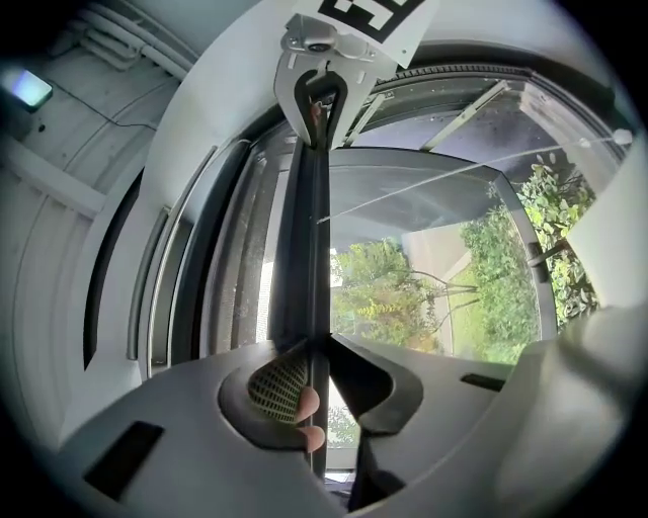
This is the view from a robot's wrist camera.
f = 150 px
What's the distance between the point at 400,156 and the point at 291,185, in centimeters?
38.1 cm

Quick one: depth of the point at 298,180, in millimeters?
135 mm

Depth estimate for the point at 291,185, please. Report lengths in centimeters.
13.4 cm

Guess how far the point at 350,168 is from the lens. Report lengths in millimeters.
388 mm

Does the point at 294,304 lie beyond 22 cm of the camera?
No

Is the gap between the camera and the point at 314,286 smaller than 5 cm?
No

